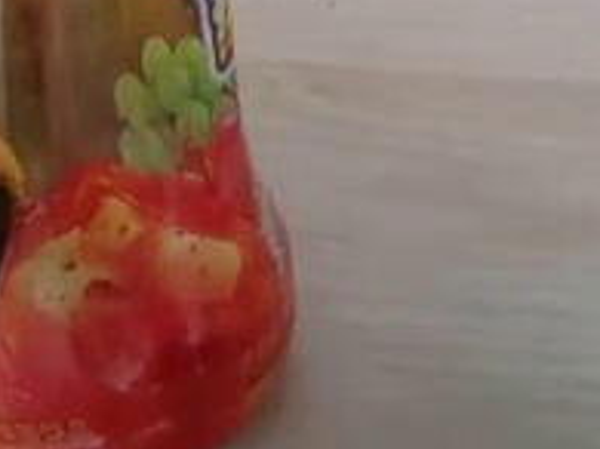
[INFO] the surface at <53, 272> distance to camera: 13.3 cm
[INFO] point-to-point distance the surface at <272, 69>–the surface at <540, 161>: 7.0 cm
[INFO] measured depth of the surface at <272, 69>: 23.7 cm
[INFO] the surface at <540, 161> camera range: 20.1 cm
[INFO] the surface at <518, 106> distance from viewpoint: 21.7 cm
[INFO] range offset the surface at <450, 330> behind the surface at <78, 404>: 2.5 cm
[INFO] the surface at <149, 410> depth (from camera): 14.6 cm
